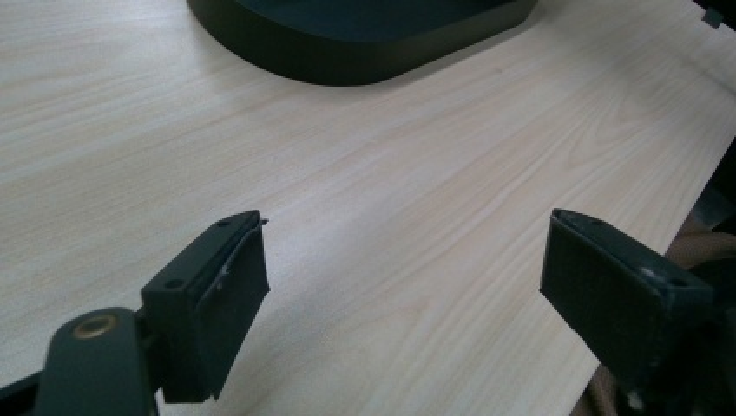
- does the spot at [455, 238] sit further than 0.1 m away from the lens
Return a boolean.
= true
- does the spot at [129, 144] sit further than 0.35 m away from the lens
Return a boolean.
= false
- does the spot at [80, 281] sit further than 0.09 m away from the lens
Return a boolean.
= true
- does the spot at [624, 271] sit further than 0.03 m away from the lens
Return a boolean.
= true
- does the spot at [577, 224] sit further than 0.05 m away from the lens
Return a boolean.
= true
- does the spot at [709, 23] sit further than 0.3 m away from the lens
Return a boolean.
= true
